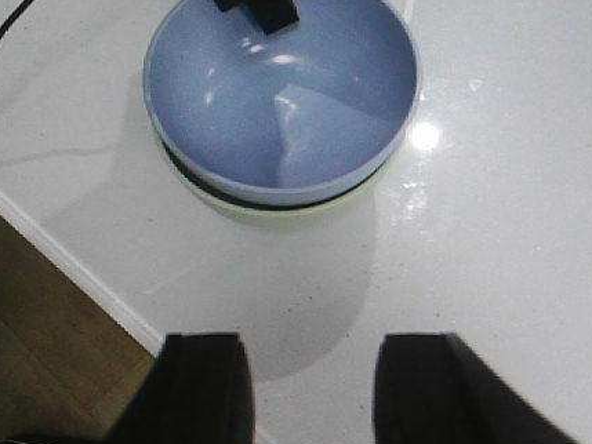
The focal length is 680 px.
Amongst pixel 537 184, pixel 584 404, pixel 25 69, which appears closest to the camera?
pixel 584 404

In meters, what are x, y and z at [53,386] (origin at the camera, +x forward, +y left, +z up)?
(1.133, 0.399, -0.270)

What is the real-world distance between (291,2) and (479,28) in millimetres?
159

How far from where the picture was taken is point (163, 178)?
1.337ft

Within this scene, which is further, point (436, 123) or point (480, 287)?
point (436, 123)

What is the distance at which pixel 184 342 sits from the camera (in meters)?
0.11

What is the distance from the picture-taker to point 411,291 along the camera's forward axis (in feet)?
1.24

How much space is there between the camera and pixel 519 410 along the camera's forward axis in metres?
0.09

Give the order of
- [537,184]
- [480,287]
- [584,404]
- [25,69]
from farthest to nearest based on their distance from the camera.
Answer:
[25,69] > [537,184] > [480,287] > [584,404]

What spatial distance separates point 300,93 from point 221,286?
12.0cm

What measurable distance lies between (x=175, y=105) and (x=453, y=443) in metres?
0.30

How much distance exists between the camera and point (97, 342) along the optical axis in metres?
1.16

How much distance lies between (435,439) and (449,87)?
0.37 metres

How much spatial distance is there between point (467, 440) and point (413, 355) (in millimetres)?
20

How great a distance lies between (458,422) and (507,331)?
0.966ft

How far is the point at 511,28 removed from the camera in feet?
1.48

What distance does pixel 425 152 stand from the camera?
0.41 m

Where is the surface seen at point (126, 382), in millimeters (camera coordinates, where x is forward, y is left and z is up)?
(1131, 279, -264)

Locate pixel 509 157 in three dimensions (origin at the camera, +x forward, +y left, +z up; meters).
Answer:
(0.410, -0.129, 0.039)

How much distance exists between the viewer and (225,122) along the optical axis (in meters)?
0.38

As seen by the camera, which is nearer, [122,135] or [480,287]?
[480,287]

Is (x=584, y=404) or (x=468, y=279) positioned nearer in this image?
(x=584, y=404)

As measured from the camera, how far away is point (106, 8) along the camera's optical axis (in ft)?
1.51
